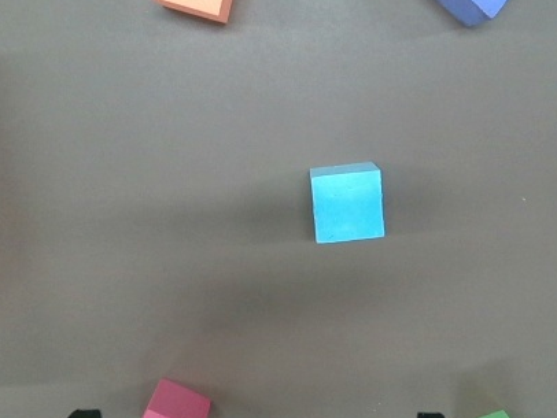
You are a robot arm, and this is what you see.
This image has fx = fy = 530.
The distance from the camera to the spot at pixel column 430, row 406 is 23 inches.
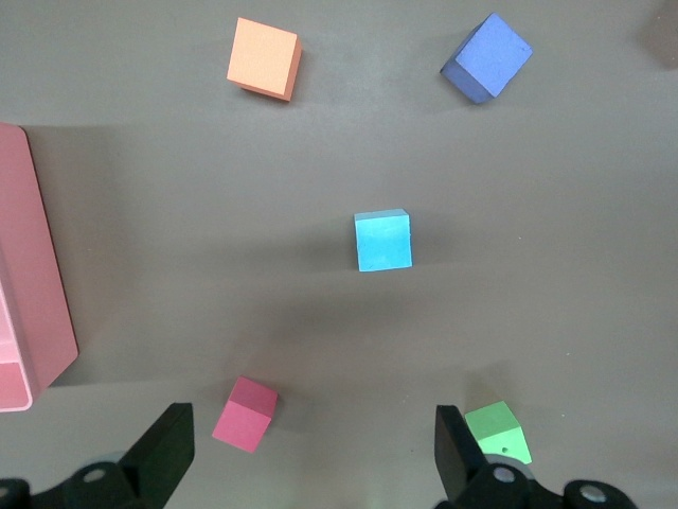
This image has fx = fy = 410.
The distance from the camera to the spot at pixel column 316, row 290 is 21 inches.
